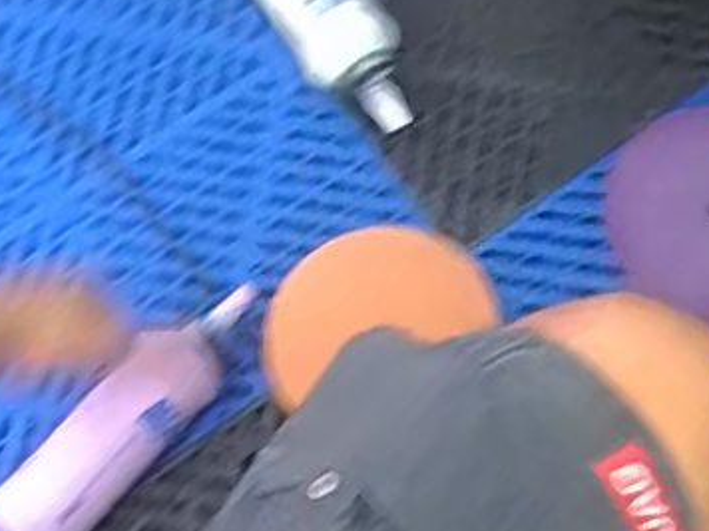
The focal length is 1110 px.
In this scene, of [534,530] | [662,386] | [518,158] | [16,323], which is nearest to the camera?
[534,530]

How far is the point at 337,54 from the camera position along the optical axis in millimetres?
789

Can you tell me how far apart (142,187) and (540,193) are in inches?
11.43

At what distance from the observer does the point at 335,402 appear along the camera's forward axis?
0.452 meters

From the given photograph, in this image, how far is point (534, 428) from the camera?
426 millimetres

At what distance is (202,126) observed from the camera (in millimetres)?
831

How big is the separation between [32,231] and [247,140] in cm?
16.7

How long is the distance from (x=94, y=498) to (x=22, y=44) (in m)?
0.371

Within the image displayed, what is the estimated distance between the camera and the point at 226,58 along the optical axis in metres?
0.847

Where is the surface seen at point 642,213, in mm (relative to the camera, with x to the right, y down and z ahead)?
(199, -36, 753)

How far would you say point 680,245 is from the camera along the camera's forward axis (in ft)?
2.432

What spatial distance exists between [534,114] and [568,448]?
0.424 meters

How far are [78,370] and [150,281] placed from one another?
0.078m

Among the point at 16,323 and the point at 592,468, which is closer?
the point at 592,468

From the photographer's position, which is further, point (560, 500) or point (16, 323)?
point (16, 323)

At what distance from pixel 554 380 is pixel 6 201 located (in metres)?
0.524

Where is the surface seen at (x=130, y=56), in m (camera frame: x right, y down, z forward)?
(-0.171, -0.160, 0.862)

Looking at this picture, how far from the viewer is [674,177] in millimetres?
750

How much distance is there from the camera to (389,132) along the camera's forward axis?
78.4cm

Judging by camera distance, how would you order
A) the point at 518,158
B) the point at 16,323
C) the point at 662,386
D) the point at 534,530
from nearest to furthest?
the point at 534,530 < the point at 662,386 < the point at 16,323 < the point at 518,158

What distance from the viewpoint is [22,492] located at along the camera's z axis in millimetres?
715

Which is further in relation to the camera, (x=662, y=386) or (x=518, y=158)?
(x=518, y=158)

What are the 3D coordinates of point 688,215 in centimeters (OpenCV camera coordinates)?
(22.8, -3.4, 74.2)
